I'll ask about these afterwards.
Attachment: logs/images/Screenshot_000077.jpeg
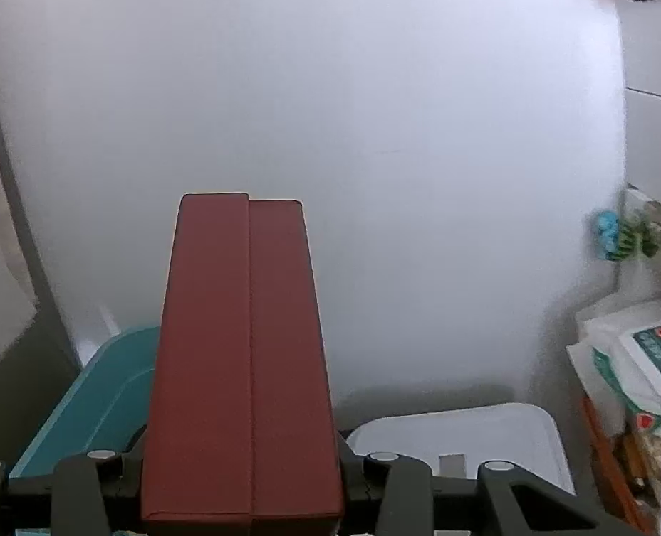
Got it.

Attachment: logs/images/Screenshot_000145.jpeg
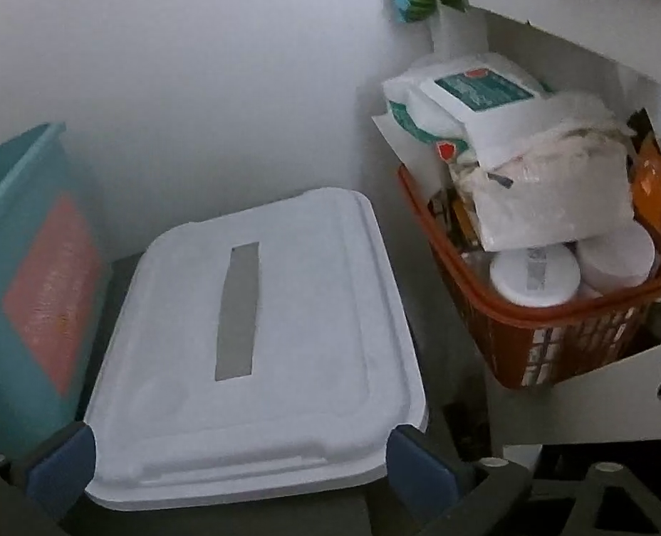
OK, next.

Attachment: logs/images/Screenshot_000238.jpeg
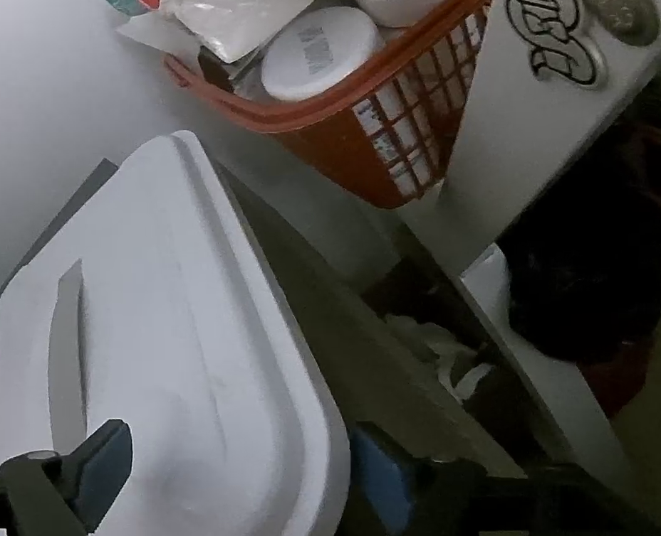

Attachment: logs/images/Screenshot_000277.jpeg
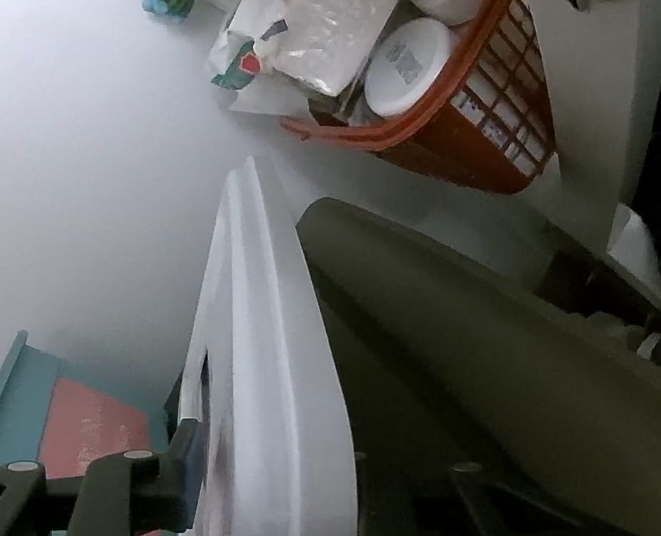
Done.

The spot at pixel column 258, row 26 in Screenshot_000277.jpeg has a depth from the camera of 230 millimetres.
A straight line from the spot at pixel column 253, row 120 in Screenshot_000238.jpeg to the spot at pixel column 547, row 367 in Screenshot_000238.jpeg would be 310 millimetres long.
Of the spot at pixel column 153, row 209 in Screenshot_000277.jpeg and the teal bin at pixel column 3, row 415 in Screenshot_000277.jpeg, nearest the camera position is the teal bin at pixel column 3, row 415 in Screenshot_000277.jpeg.
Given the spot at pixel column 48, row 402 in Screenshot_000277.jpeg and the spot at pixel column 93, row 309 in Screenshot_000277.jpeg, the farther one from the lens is the spot at pixel column 93, row 309 in Screenshot_000277.jpeg.
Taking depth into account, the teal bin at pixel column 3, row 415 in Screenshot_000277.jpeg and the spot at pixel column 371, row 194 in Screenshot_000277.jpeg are 398 millimetres apart.
